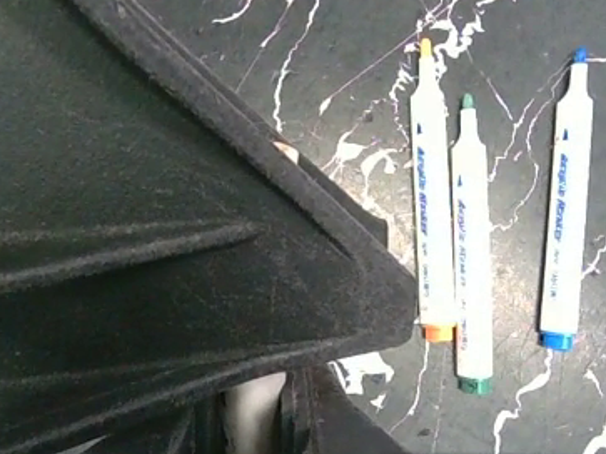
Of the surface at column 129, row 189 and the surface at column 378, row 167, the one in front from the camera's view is the surface at column 129, row 189.
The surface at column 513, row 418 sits 10 in from the camera.
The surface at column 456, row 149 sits 10 in from the camera.
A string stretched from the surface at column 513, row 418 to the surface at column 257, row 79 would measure 6 in.
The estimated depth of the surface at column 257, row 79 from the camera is 10 in.
